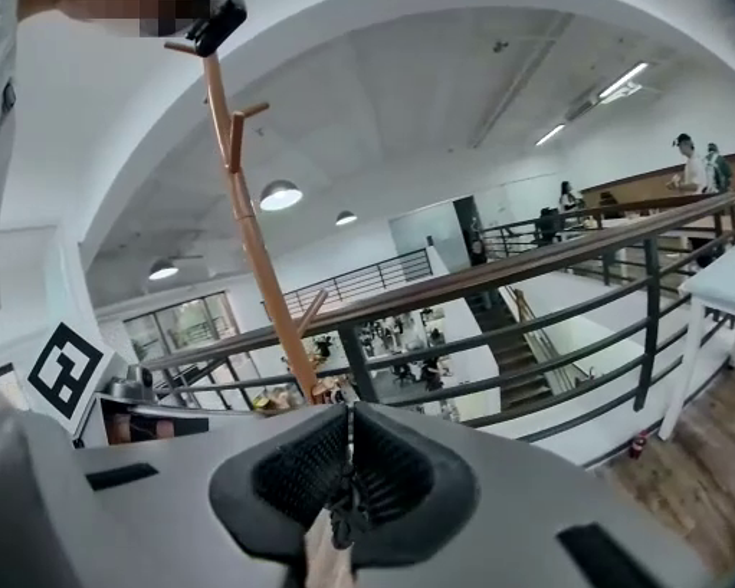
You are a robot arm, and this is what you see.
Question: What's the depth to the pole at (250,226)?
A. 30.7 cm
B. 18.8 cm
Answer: A.

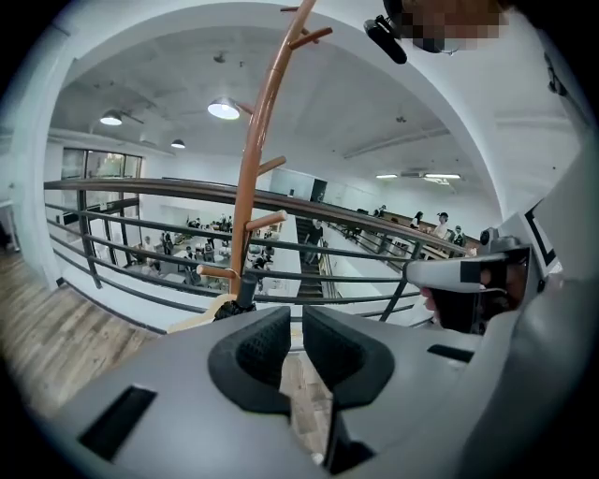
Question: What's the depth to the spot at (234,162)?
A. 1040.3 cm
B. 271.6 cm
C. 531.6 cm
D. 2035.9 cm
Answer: C.

